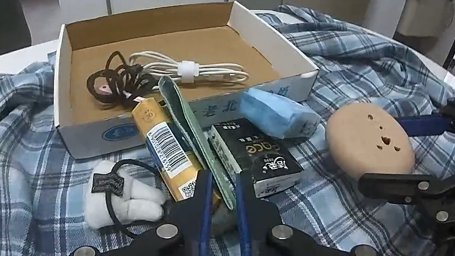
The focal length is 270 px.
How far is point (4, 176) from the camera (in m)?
0.146
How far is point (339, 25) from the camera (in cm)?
37.6
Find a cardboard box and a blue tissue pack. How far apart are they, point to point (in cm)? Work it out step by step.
Cardboard box: pixel (205, 33), depth ≈ 36.8 cm
Blue tissue pack: pixel (280, 116), depth ≈ 17.9 cm
Difference across the image ≈ 12.8 cm
Depth difference = 36.8 - 17.9 = 18.9 cm
Total distance = sqrt(difference across the image^2 + depth difference^2) = sqrt(12.8^2 + 18.9^2) = 22.8 cm
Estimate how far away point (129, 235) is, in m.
0.139
